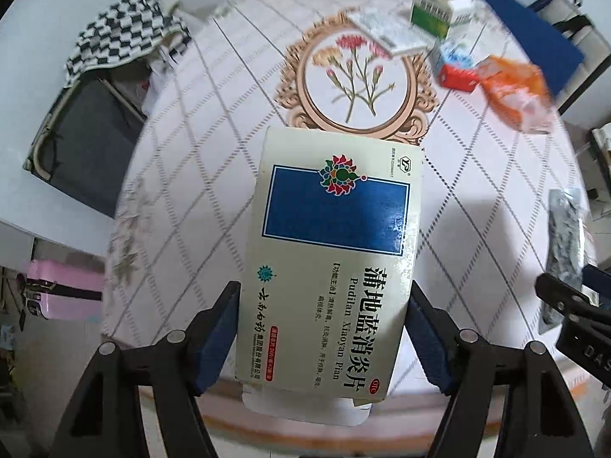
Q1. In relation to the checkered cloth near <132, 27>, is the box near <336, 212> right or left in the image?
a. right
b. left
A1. a

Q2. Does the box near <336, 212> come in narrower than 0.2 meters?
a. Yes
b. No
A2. a

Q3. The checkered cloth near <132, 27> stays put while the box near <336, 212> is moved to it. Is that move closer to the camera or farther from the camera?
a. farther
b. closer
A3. a

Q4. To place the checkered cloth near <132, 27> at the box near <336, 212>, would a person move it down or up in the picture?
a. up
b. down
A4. b

